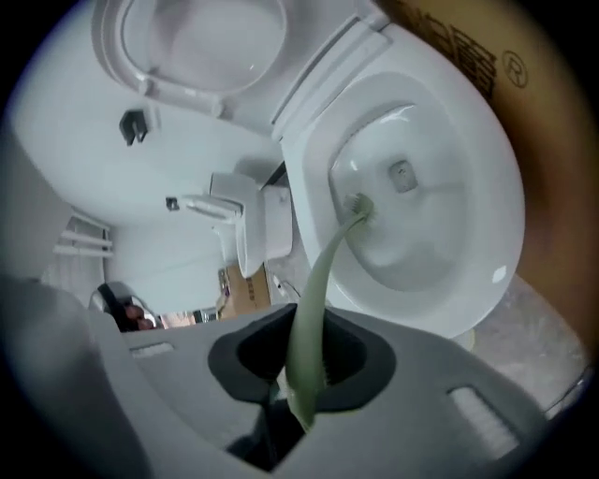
need distance the spot at (288, 249) to the spot at (343, 187)
Answer in cm. Approximately 88.2 cm
the depth at the spot at (194, 137), in cm? Approximately 62.0 cm
Give me the range from the camera to the spot at (182, 222). Answer in cm. Approximately 196.5 cm
Does the spot at (343, 187) lie farther from the camera than the spot at (288, 249)? Reply YES or NO. NO
From where the camera stands, is the spot at (305, 113) or the spot at (236, 279) closer? The spot at (305, 113)
Can you tell how far the spot at (281, 116) is from the camera, in cm? Approximately 28.8 cm
How far is the spot at (281, 116) away from the spot at (194, 137), in cm? Approximately 73.8 cm
